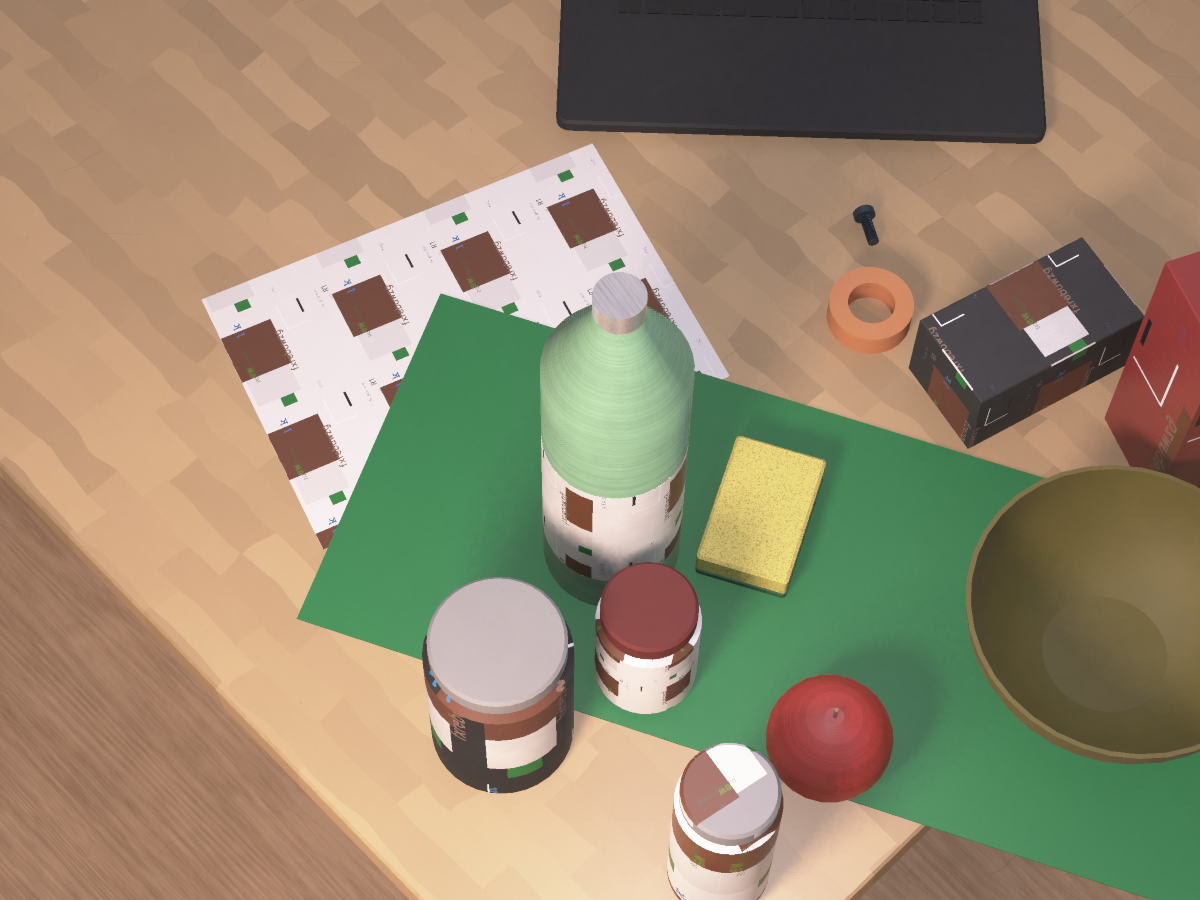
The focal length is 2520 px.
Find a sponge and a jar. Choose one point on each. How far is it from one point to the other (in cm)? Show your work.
Sponge: pixel (760, 516), depth ≈ 161.9 cm
Jar: pixel (500, 684), depth ≈ 143.8 cm
Gap across the image ≈ 18.4 cm
Depth gap = 161.9 - 143.8 = 18.1 cm
Total distance = sqrt(gap across the image^2 + depth gap^2) = sqrt(18.4^2 + 18.1^2) = 25.8 cm
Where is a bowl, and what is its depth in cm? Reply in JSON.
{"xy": [1095, 612], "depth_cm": 161.3}
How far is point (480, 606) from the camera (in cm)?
146.1
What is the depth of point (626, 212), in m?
1.757
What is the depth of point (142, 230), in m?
1.746
